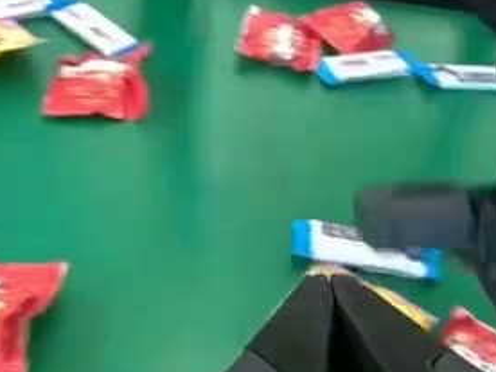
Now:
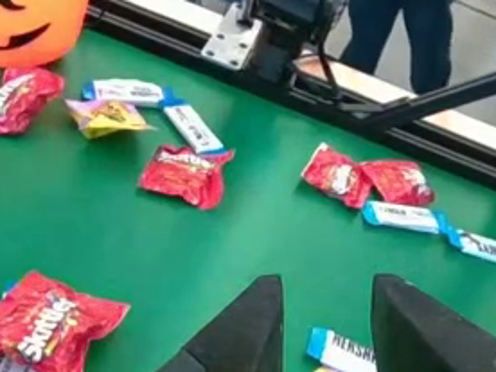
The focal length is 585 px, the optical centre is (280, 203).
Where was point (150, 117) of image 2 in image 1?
[38, 29]
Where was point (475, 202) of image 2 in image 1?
[440, 28]
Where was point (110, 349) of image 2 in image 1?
[57, 322]
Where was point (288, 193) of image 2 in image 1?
[227, 74]
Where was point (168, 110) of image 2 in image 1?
[57, 15]
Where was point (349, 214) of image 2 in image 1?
[303, 80]
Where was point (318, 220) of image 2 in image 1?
[270, 96]
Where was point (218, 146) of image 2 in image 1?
[129, 42]
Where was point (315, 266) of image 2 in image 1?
[279, 151]
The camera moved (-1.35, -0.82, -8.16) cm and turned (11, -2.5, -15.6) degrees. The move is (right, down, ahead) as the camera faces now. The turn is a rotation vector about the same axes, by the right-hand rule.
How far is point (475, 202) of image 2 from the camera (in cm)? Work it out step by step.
Same point in image 1: (440, 28)
Lens distortion: small
Without the rotation = (440, 28) rotated by (-11, 2.5, 15.6) degrees = (488, 194)
Disparity in x = 488 - 475 = 13 px
Pixels from centre = 488 - 280 = 208 px
Depth = (focal length * move right - pixels from centre * move ahead) / disparity = (585 * (-1.35) - 208 * (-8.16)) / 13 = (-789.75 - (-1697.28)) / 13 = 907.53 / 13 = 69.8 cm
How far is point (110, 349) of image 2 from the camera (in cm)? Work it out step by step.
Same point in image 1: (57, 322)
Lens distortion: small
Without the rotation = (57, 322) rotated by (-11, 2.5, 15.6) degrees = (36, 376)
Disparity in x = 36 - 110 = -74 px
Pixels from centre = 36 - 280 = -244 px
Depth = (focal length * move right - pixels from centre * move ahead) / disparity = (585 * (-1.35) - (-244) * (-8.16)) / (-74) = (-789.75 - 1991.04) / (-74) = -2780.79 / (-74) = 37.6 cm
